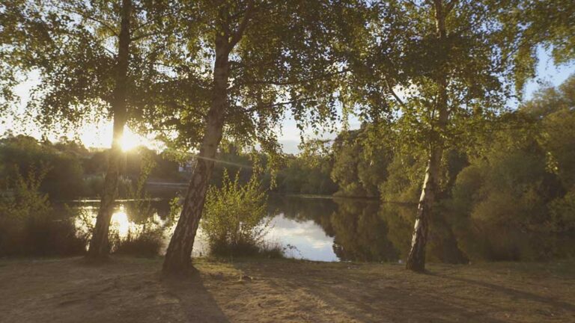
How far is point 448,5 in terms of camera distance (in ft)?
34.9

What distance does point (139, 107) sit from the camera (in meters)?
9.34

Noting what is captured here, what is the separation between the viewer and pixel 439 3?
10594mm

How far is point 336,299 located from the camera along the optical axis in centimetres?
741

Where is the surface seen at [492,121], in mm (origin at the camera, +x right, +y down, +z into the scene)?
(5253, -1028, 9836)

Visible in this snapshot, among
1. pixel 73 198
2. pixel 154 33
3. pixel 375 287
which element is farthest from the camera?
pixel 73 198

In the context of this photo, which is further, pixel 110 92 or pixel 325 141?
pixel 325 141

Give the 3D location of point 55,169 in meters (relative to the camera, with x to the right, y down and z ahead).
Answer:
(-26.46, 0.90, 43.78)

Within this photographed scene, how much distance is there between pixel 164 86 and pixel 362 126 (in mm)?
8141

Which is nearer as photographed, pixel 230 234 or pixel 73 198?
pixel 230 234

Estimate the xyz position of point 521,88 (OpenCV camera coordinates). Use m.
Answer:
(7.46, -2.33, 12.23)

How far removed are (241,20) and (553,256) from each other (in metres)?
19.6

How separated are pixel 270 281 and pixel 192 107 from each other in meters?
4.91

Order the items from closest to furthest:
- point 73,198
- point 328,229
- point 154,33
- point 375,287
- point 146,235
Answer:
point 375,287
point 154,33
point 146,235
point 328,229
point 73,198

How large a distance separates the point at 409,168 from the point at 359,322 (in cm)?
854

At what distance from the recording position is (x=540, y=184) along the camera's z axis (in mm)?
31922

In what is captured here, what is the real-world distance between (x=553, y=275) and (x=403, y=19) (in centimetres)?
837

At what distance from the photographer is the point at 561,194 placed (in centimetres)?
3219

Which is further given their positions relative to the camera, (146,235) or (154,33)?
(146,235)

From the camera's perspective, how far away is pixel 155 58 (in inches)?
389

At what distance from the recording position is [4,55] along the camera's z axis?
32.6 feet

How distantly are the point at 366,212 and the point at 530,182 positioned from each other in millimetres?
17487

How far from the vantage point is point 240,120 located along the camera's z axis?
10.3m
